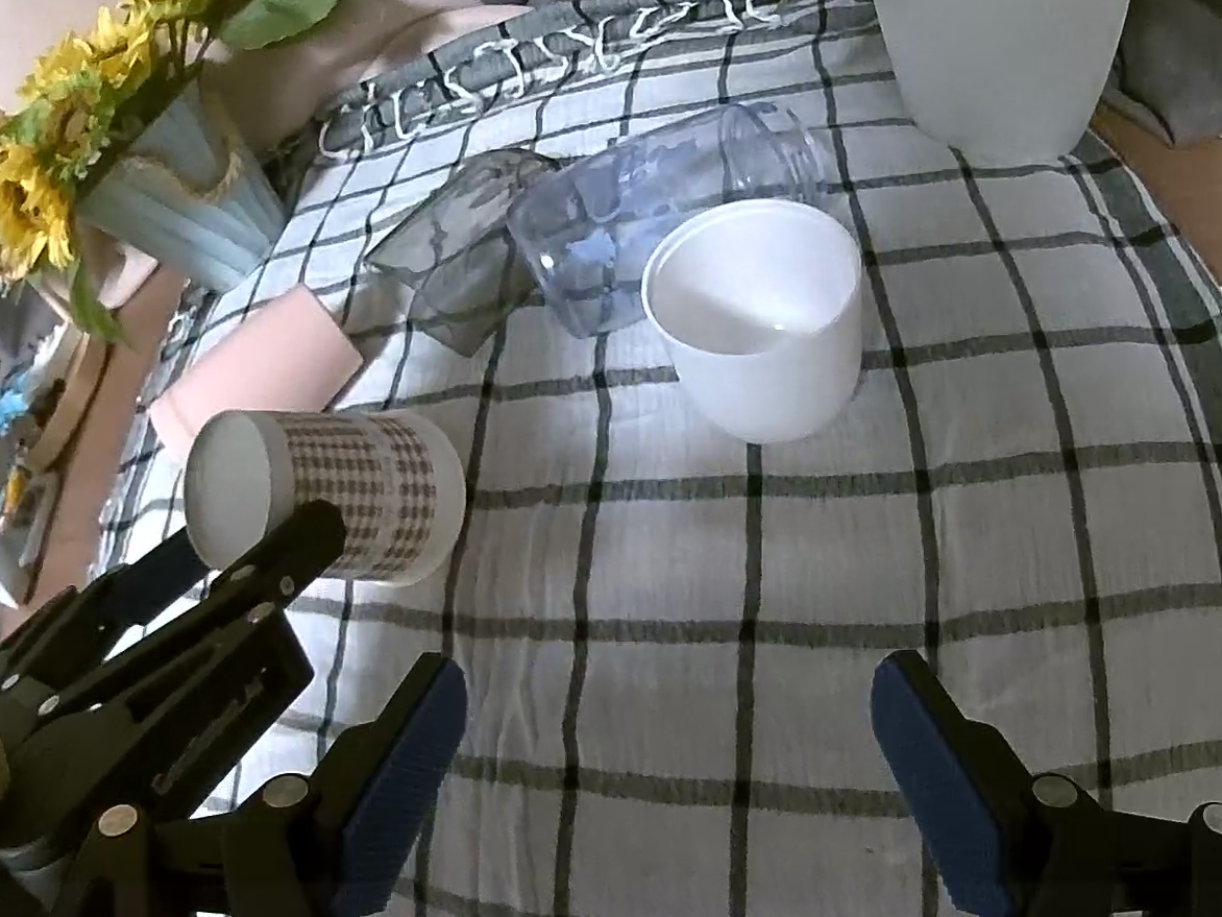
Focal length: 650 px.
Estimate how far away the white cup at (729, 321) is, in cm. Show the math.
True span ≈ 6.3 cm
Edges: (652, 321), (860, 321)
Apparent span = 860 - 652 = 208 px
Depth = focal length × true span / apparent span = 650 × 6.3 / 208 = 19.7 cm
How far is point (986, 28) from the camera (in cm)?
19.0
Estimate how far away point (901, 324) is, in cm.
23.3
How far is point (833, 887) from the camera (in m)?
0.16
